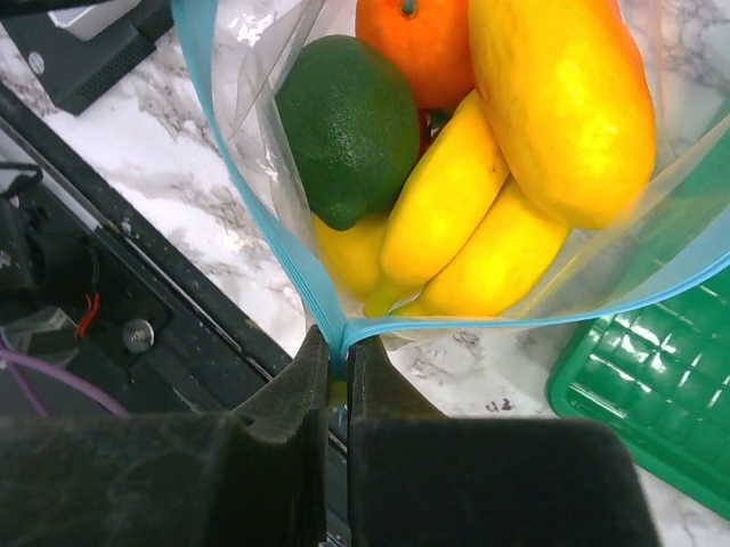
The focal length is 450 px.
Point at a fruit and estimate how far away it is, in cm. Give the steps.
Pixel: (348, 113)
Endpoints: (323, 37), (381, 211)
Size in pixels = sqrt((381 - 323)**2 + (211 - 37)**2) = 183 px
Physical size ~ 7.7 cm
Distance = focal length * physical size / size in pixels = 450 * 7.7 / 183 = 18.9 cm
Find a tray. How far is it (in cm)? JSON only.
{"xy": [645, 370], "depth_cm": 33.8}
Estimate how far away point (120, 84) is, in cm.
40.1
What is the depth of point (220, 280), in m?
0.390
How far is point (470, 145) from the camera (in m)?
0.174
